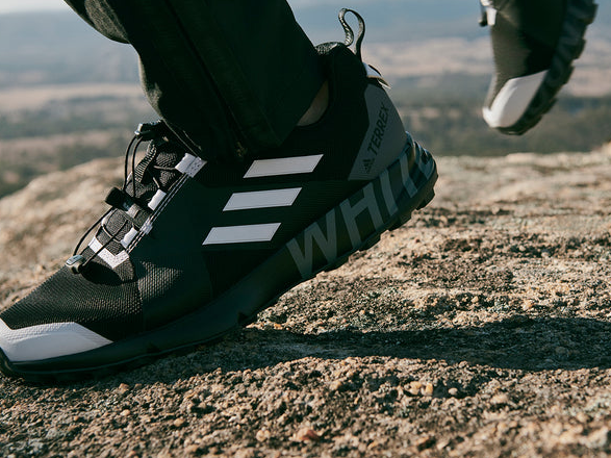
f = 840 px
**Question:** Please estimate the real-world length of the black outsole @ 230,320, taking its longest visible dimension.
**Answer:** Around 279 millimetres.

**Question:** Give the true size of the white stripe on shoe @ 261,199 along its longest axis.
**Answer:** Around 48 millimetres.

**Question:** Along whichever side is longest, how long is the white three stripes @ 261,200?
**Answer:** Around 79 millimetres.

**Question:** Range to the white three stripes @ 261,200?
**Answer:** Around 515 millimetres.

